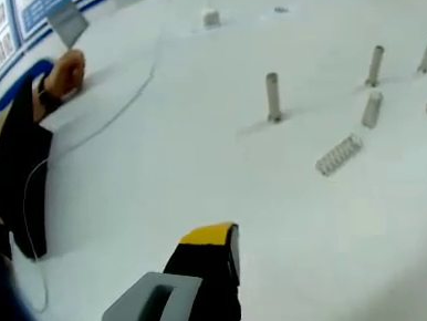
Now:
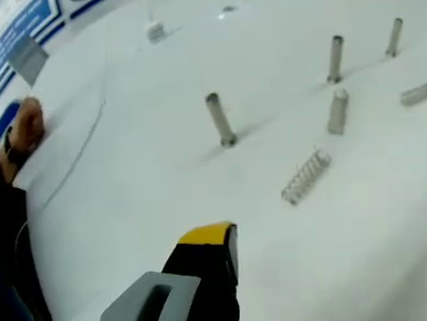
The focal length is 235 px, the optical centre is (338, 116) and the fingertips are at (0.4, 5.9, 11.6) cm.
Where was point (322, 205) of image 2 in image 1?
[349, 180]
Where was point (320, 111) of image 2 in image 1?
[356, 107]
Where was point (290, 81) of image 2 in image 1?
[333, 79]
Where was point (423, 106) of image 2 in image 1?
out of view
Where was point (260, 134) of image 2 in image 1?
[303, 118]
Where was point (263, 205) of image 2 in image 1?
[299, 173]
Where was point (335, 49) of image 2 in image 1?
[376, 57]
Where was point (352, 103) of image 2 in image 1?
[385, 105]
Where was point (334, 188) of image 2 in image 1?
[362, 168]
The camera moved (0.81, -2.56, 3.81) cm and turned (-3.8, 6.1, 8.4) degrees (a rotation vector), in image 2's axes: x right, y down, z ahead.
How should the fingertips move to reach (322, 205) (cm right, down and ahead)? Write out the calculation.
Match in image 1: (349, 180)
Lens distortion: small
Without the rotation = (349, 180) rotated by (3.8, -6.1, -8.4) degrees = (332, 163)
Shift in y = 163 - 205 = -42 px
Pixels from centre = 163 - 116 = 47 px
Depth = (focal length × move down - pixels from centre × move ahead) / shift = (235 × (-2.56) - 47 × 3.81) / (-42) = (-601.6 - 179.07) / (-42) = -780.67 / (-42) = 18.6 cm
Right of the camera ≈ -1.3 cm
Down from the camera ≈ 7.4 cm
Offset = (right, down, depth) - fingertips = (-1.3, 7.4, 18.6) - (0.4, 5.9, 11.6) = (-1.7, 1.5, 7.0) cm
Between the fingers? no
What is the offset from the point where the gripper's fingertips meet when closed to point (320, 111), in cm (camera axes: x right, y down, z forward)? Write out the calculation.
Match in image 1: (356, 107)
Lens distortion: small
Without the rotation = (356, 107) rotated by (3.8, -6.1, -8.4) degrees = (328, 91)
Shift in y = 91 - 111 = -20 px
Pixels from centre = 91 - 116 = -25 px
Depth = (focal length × move down - pixels from centre × move ahead) / shift = (235 × (-2.56) - (-25) × 3.81) / (-20) = (-601.6 - (-95.25)) / (-20) = -506.35 / (-20) = 25.3 cm
Right of the camera = (x - centre x) × depth / focal length = (320 - 338) × 25.3 / 235 = -1.9 cm
Down from the camera = (y - centre y) × depth / focal length = (111 - 116) × 25.3 / 235 = -0.5 cm
Offset = (right, down, depth) - fingertips = (-1.9, -0.5, 25.3) - (0.4, 5.9, 11.6) = (-2.3, -6.4, 13.7) cm
Between the fingers? no
